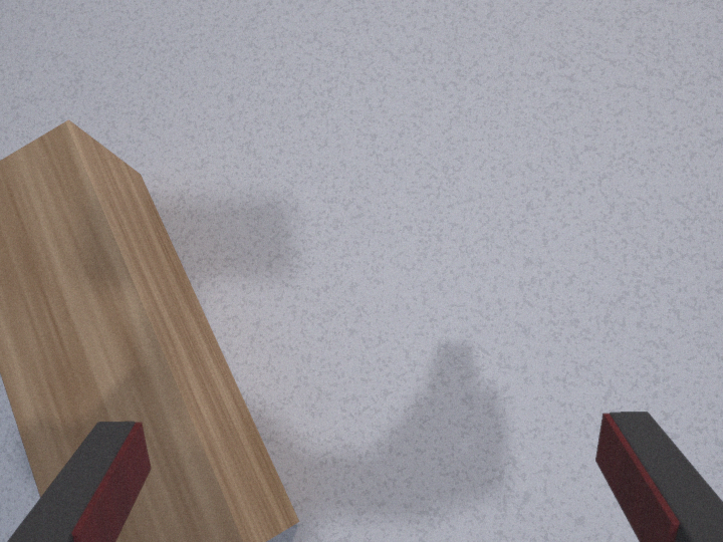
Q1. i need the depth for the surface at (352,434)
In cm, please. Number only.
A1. 20.0

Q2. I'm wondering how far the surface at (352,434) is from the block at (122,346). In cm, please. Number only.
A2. 8.1

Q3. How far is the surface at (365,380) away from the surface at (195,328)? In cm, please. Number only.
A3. 6.1

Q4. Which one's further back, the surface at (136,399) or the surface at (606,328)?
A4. surface at (606,328)

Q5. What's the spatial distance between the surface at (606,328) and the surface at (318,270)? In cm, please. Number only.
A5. 10.2

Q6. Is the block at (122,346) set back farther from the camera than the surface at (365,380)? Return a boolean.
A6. false

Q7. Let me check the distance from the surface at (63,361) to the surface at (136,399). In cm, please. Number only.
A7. 2.7

